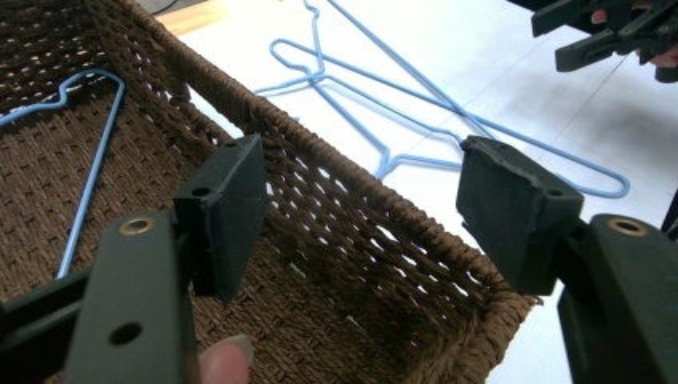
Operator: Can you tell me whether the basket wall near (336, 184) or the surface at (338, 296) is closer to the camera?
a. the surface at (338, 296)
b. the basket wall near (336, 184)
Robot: b
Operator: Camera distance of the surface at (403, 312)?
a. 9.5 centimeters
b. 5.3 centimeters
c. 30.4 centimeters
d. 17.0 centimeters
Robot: d
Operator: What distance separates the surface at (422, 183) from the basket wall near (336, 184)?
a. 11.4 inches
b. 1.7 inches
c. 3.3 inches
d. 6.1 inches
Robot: d
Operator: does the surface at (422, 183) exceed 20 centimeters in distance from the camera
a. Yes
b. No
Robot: a
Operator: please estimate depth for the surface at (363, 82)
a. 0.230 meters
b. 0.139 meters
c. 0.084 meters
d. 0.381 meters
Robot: d
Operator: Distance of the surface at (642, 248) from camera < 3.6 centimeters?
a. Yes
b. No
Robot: b
